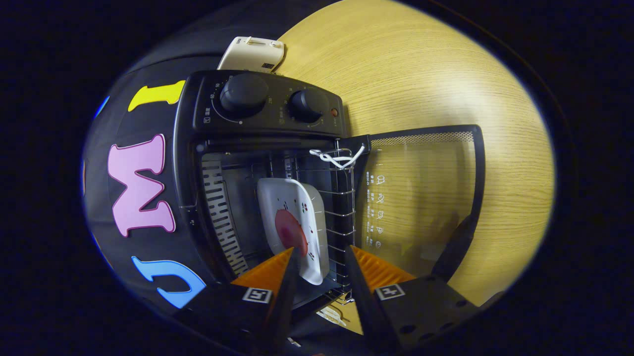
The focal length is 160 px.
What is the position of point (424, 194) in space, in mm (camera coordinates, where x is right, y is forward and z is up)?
(112, 148, -17)

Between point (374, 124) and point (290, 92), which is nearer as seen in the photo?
point (290, 92)

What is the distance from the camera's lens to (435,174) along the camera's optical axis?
13.8cm

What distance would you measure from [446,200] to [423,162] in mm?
54

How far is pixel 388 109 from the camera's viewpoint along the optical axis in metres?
0.168

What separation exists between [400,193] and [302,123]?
0.450 feet

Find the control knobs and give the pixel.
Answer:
[306,106]

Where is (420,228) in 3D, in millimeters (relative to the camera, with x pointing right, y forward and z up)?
(113, 148, -63)

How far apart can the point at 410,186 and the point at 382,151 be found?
0.189 feet

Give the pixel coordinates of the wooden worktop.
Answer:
[421, 74]

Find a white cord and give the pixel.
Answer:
(337, 161)

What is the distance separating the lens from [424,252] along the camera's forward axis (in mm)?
141

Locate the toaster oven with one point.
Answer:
(258,162)

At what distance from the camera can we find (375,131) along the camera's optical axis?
0.605 ft

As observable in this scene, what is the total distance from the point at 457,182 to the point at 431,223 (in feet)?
0.194

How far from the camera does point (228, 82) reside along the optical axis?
0.080 meters

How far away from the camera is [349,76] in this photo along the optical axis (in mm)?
194

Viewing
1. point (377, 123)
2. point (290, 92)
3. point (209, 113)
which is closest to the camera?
point (209, 113)

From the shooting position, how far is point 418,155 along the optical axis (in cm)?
14.9

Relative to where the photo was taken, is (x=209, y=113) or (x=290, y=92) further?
(x=290, y=92)

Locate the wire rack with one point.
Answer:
[342,218]

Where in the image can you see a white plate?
(296, 222)

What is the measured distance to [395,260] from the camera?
168 millimetres
